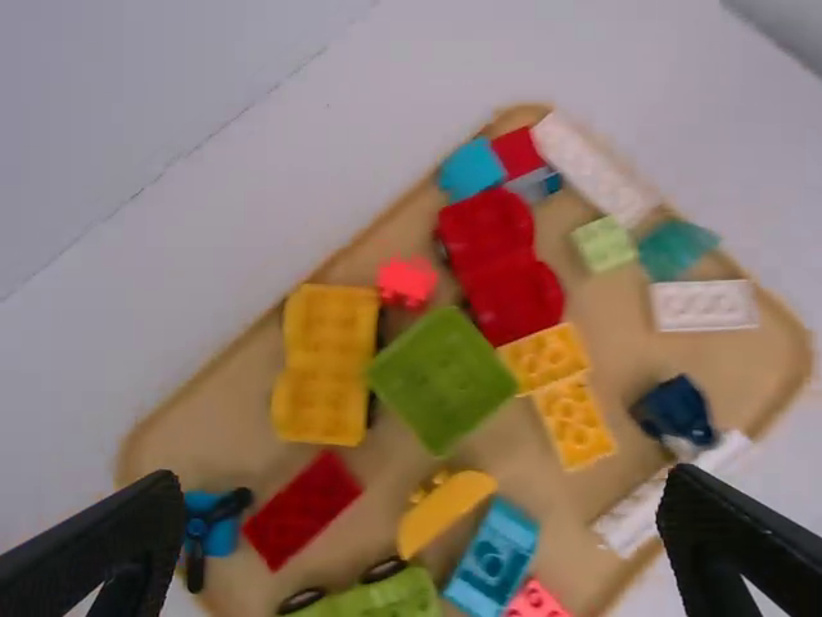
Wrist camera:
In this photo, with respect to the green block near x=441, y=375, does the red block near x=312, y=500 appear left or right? left
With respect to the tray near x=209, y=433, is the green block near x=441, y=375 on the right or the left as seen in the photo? right
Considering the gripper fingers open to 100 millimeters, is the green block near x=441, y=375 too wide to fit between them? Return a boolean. false
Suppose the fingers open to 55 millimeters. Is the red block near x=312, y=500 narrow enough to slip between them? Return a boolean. true
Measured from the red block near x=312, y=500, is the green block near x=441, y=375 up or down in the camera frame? up
